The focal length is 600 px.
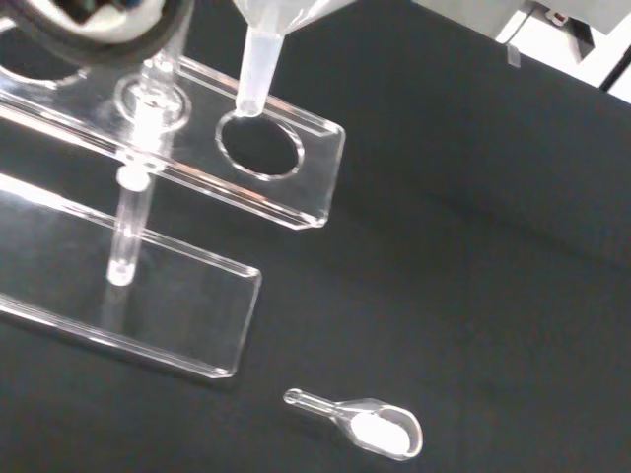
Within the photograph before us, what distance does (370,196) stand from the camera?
59.2cm

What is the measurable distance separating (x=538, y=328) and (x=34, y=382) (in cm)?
43.7

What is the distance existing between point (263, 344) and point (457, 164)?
330 mm

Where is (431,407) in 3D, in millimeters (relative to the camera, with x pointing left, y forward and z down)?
(-91, 488, 137)

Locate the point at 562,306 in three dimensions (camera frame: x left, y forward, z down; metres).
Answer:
(-0.245, 0.608, 0.070)

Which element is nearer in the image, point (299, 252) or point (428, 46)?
point (299, 252)

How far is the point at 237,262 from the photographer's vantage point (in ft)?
1.619

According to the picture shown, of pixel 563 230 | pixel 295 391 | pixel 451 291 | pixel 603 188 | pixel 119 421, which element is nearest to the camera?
pixel 119 421

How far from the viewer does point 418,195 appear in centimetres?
61.9

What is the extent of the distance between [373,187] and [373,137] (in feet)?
0.234

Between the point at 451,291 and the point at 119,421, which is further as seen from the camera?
the point at 451,291

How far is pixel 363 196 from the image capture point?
589mm

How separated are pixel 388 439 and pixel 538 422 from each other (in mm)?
153

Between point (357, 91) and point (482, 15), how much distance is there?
0.759 metres

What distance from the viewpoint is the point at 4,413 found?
1.224 ft

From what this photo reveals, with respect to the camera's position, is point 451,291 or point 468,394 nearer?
point 468,394

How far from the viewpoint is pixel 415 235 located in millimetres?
587

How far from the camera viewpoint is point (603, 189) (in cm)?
74.9

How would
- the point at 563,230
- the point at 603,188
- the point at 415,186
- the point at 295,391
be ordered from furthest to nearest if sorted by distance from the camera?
the point at 603,188, the point at 563,230, the point at 415,186, the point at 295,391

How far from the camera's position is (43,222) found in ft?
1.478

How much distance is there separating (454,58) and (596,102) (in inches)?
9.24

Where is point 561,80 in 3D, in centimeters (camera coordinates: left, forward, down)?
(-34.3, 85.8, -22.2)

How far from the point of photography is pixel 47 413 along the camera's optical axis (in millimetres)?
382
